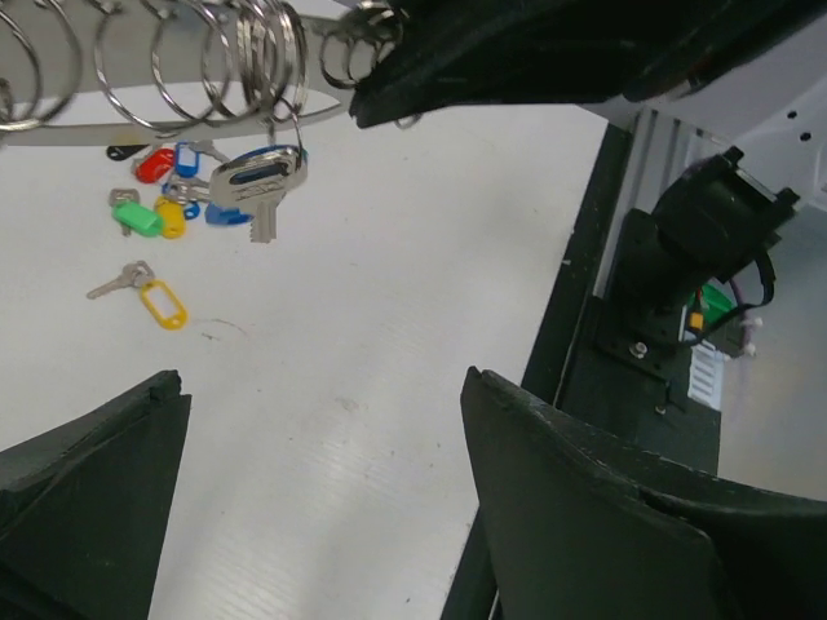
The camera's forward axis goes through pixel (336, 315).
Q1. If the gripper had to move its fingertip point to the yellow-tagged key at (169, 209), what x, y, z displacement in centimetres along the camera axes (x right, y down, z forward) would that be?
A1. (-14.2, -11.0, 33.8)

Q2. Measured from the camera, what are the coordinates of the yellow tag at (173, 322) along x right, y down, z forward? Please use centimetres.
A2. (-12.5, 0.5, 43.6)

